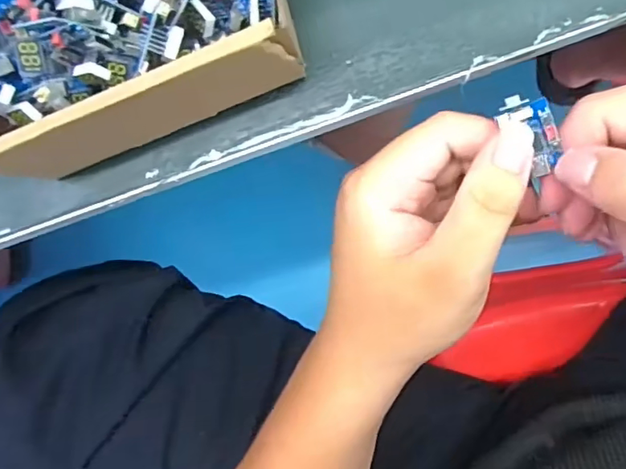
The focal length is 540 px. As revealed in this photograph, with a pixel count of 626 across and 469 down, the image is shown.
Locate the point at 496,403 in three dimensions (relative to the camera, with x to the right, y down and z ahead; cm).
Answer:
(13.9, 12.6, 41.4)

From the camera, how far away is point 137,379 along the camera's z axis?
1.205ft

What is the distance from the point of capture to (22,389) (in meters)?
0.371

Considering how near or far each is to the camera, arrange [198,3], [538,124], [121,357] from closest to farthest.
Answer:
[198,3] → [538,124] → [121,357]

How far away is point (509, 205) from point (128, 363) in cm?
27.9

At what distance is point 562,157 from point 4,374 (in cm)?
37.0

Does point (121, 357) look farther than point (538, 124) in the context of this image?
Yes

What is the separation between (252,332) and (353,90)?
0.257m

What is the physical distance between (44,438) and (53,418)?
0.050ft

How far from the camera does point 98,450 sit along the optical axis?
357mm

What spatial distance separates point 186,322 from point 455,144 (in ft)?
0.883

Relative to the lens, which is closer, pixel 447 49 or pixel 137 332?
pixel 447 49

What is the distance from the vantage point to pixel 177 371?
38.2 centimetres

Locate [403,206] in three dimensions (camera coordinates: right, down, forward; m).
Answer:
(0.038, -0.012, 0.223)

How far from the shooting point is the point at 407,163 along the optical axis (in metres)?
0.220

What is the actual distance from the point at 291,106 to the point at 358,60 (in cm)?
3.6

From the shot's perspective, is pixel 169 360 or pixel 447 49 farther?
pixel 169 360

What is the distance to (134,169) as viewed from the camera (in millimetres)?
251

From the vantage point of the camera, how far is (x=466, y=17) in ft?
0.739

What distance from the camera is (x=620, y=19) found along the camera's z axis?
215mm

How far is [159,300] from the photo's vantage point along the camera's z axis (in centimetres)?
41.5

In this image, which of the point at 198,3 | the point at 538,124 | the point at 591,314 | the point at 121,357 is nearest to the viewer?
the point at 198,3

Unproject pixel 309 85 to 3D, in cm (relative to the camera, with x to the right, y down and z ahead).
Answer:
(-0.1, -6.7, 23.5)
